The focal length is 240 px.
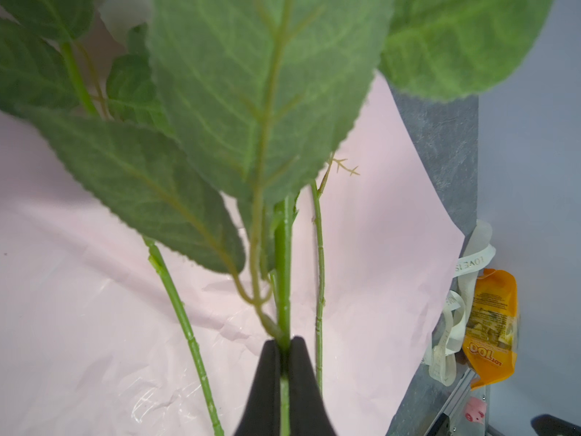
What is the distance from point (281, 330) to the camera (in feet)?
0.286

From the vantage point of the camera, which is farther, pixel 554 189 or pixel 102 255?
pixel 554 189

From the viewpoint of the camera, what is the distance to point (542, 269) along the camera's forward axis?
435 millimetres

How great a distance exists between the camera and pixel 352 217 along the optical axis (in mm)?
245

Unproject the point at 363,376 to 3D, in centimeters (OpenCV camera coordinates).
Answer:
(8.3, 17.1, 29.1)

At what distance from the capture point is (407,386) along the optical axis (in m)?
0.357

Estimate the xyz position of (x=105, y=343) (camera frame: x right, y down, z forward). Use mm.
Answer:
(-103, 65, 132)

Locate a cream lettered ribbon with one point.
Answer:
(468, 264)

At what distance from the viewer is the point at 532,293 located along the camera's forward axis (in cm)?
45.6

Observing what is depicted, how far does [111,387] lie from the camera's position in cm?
13.7

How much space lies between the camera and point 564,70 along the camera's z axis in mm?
345

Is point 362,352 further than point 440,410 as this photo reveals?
No

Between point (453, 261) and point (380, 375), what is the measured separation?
18.3 cm

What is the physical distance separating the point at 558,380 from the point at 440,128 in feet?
1.724

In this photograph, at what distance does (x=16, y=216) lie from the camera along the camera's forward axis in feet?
0.343

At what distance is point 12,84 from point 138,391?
0.160 m

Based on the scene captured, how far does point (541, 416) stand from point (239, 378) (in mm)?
225

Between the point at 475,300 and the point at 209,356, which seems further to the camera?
the point at 475,300
